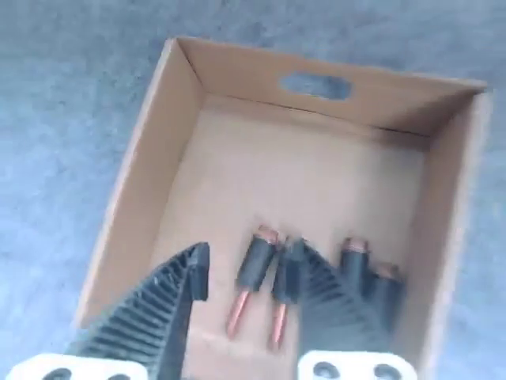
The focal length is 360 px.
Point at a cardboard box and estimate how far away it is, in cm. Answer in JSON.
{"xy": [232, 152], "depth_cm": 27.9}
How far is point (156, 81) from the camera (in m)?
0.227
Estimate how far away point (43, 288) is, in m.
0.282
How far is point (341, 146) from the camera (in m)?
0.267
